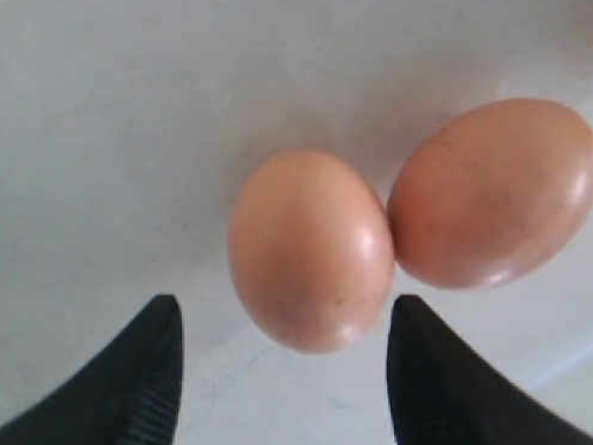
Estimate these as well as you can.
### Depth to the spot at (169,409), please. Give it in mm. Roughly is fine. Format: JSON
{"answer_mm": 109}

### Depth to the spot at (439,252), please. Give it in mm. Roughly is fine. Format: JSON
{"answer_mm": 149}

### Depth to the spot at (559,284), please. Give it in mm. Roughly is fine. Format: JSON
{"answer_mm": 224}

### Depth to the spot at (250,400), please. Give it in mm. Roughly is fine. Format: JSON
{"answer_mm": 219}

